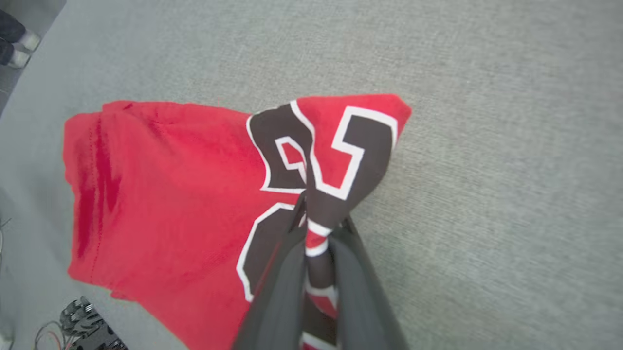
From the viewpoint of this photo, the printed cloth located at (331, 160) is 0.079 m away.
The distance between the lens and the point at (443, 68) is 0.147 m.
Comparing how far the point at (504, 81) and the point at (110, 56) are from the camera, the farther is the point at (110, 56).
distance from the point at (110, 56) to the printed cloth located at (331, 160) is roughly 0.339 m
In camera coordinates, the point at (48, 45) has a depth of 0.367 m.
